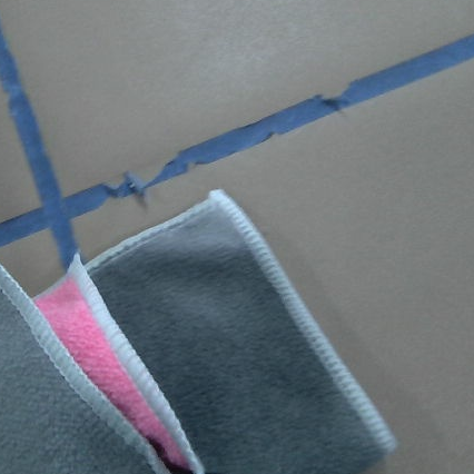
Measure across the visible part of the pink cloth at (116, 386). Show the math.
Actual span ≈ 7.9 cm
Opposite edges: (53, 289), (164, 460)
Span in the image = √((164 − 53)² + (460 − 289)²) = 204 px
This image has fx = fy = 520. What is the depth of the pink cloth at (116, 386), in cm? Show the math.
Depth = focal length × actual span ÷ span in the image = 520 × 7.9 ÷ 204 = 20.1 cm
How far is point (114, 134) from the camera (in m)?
0.234
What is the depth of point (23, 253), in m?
0.228
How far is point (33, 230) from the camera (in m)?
0.229
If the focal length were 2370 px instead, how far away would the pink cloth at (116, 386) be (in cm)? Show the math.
Depth = focal length × actual span ÷ span in the image = 2370 × 7.9 ÷ 204 = 91.8 cm
